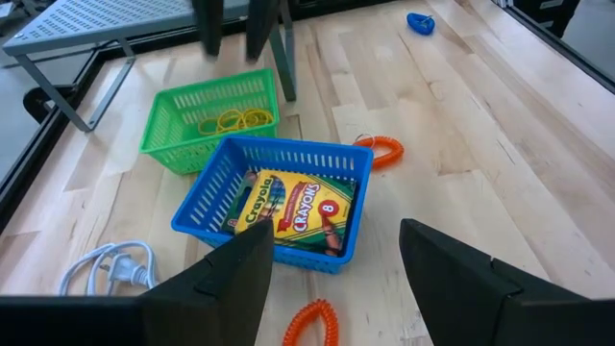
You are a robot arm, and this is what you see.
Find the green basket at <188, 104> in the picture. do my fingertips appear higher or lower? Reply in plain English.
In the picture, the fingertips appear lower than the green basket at <188, 104>.
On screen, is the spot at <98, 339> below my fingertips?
Yes.
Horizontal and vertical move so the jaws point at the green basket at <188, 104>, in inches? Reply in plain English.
6.7 inches to the left and 0.2 inches up.
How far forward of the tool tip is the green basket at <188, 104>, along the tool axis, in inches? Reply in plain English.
12.4 inches forward.
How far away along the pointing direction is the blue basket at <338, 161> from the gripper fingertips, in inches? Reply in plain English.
About 7.3 inches.
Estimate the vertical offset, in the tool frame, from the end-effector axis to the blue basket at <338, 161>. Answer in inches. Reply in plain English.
Move 1.3 inches down.
